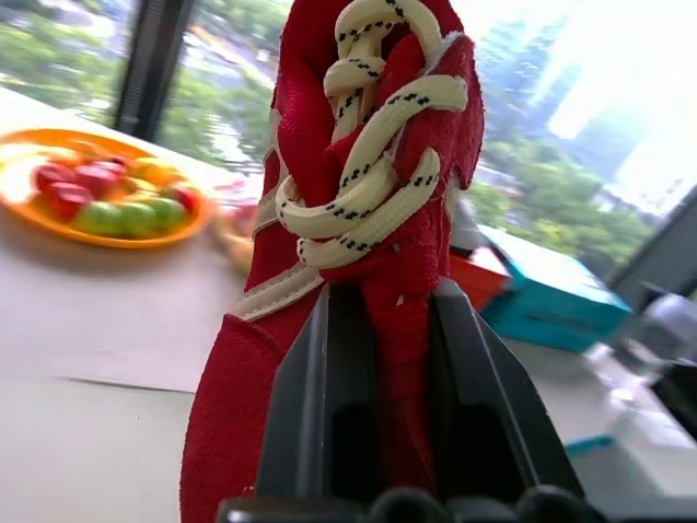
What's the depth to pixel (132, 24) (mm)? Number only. 899
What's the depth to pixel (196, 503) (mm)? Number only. 87
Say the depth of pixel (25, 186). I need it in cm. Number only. 37.6
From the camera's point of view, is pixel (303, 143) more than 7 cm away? yes
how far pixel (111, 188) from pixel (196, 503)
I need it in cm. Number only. 40.1
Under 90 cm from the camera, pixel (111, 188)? yes
